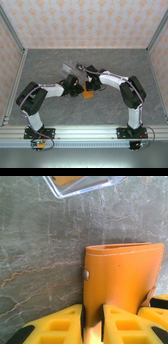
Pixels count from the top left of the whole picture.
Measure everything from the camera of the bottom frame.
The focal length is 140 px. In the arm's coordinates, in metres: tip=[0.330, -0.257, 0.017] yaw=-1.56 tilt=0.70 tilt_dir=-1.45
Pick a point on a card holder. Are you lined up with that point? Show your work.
Card holder: at (123, 277)
Going straight down, the gripper lands at: (92, 311)
Error right in the image ≈ 0.019 m
Error up in the image ≈ 0.023 m
Image right, in the arm's axes = (cos(yaw), sin(yaw)) = (cos(-1.56), sin(-1.56)) = (0.011, -1.000)
Image up, in the arm's axes = (-sin(yaw), cos(yaw)) = (1.000, 0.011)
Move = error right · image right + error up · image up = 0.019 · (0.011, -1.000) + 0.023 · (1.000, 0.011) = (0.023, -0.019) m
New position = tip + move = (0.330, -0.257) + (0.023, -0.019) = (0.353, -0.276) m
Length of the move = √(0.023² + (-0.019)²) = 0.030 m
Lined up (within 0.02 m)? 0.030 ≥ 0.02, so no
